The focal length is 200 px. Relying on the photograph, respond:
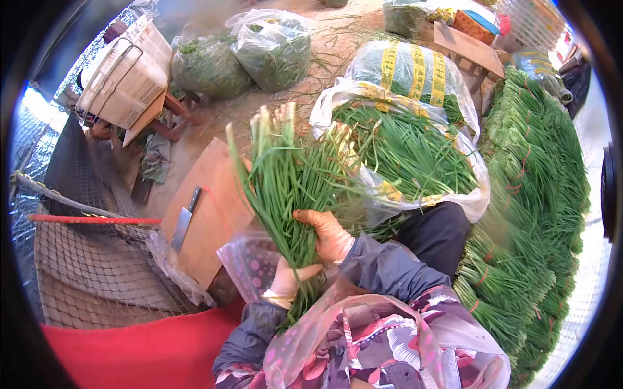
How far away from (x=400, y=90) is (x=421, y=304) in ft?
2.52

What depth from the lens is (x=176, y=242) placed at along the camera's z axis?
0.62m

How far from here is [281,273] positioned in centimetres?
36.0

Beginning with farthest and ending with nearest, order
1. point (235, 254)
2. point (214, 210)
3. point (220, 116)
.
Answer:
point (220, 116) → point (214, 210) → point (235, 254)

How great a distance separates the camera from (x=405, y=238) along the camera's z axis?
0.47m

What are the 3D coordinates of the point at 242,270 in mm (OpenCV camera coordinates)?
(-169, 180, 423)

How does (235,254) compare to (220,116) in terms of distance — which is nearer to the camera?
(235,254)

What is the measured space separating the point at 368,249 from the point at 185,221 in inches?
25.36

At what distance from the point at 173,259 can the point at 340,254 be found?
69.5 centimetres

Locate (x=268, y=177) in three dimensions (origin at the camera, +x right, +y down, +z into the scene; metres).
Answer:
(-0.071, -0.025, 0.311)

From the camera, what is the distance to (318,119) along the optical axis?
569 mm

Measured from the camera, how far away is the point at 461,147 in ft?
1.73

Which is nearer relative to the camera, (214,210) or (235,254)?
(235,254)

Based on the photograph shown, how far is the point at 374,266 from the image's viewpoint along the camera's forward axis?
1.009 feet

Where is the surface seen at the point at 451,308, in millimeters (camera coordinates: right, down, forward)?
(183, 153, 184)

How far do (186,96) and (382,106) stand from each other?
118.5 centimetres

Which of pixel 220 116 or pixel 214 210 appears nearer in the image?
pixel 214 210

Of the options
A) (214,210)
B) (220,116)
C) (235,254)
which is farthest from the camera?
(220,116)

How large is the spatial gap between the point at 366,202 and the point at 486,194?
1.183ft

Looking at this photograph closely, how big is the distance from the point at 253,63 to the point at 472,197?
1.10 metres

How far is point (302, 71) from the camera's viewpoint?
95.7 centimetres

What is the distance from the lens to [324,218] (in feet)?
1.12

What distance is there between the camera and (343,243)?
13.06 inches
